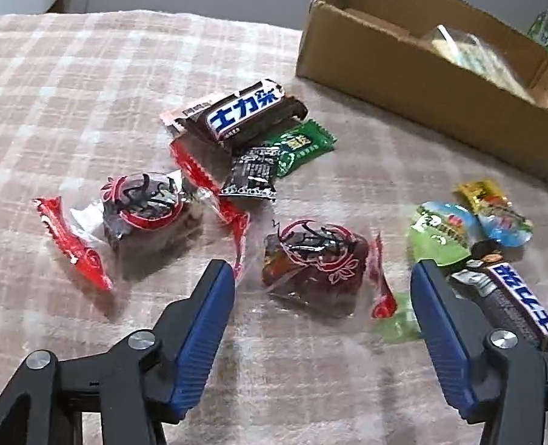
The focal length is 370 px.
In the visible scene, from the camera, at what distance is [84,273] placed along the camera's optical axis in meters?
0.138

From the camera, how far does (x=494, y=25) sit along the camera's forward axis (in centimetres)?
30.8

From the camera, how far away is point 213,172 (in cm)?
20.6

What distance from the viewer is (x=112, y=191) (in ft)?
0.509

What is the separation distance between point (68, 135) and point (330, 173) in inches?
6.47

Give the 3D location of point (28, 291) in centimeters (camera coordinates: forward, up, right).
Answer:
(14.5, -3.6, -11.5)

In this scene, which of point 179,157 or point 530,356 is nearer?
point 530,356

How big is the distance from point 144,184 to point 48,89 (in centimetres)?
13.6

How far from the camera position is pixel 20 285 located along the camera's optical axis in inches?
5.73

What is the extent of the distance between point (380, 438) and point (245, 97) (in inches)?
7.69

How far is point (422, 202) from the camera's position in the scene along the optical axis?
8.78 inches

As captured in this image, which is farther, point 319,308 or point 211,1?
point 211,1

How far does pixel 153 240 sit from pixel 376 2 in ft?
1.114

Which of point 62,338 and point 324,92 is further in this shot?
point 324,92

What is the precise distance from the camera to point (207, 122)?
0.203 metres

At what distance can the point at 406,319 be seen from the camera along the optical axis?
17.0 centimetres

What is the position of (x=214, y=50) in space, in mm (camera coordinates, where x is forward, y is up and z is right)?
(270, 133, -50)

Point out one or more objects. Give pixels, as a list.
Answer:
- crinkly clear-wrapped dark cake (315, 266)
